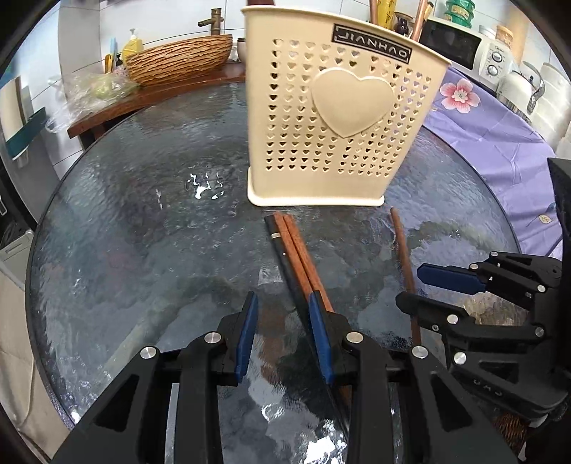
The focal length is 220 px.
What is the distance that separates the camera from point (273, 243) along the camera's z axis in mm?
167

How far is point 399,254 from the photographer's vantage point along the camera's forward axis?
6.79 inches

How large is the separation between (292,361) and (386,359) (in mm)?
71

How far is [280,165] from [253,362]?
137mm

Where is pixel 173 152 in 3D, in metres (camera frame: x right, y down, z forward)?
(-0.142, -0.113, 0.239)

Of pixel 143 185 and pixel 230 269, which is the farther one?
pixel 143 185

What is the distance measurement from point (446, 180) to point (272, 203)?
284 millimetres

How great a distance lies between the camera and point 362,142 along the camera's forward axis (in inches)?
5.66

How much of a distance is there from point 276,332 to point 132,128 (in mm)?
413

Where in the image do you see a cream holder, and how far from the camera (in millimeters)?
[332, 118], 125 millimeters

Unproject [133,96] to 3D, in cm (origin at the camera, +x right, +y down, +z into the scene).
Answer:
(-44.8, -42.4, 42.5)

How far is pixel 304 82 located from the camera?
0.340 ft

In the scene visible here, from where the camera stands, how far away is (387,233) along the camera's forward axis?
0.610 feet

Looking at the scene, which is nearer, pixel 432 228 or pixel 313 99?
pixel 313 99

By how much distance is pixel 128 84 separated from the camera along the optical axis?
42.2cm

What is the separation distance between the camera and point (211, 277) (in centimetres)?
14.7

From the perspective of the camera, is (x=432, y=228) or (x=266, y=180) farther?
(x=432, y=228)

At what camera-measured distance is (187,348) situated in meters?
0.069

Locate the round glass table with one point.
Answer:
[143, 200]
